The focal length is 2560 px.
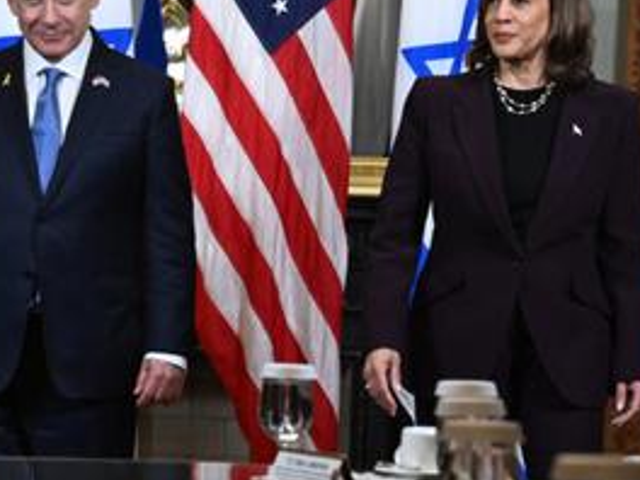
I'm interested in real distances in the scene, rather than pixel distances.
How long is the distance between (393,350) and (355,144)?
286 cm

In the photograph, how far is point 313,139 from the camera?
792 cm

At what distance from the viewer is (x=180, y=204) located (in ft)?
21.6

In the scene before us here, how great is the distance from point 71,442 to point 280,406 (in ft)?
7.71

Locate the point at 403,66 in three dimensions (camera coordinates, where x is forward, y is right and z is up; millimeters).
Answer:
(8193, 264, 550)

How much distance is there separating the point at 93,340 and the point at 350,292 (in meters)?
2.30

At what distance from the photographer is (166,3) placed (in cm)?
877

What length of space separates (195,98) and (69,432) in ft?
6.24

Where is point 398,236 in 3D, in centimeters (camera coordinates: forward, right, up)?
(609, 19, 1)

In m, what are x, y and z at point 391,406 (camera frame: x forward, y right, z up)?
(5.89, 0.16, -0.38)

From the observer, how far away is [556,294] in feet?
19.3

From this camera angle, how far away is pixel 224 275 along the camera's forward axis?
7735 mm

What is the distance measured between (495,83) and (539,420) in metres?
0.81

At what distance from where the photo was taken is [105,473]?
4748mm

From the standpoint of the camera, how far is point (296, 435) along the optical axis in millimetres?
4206

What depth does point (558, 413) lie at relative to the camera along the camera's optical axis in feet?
19.3

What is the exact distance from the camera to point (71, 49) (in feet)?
21.7
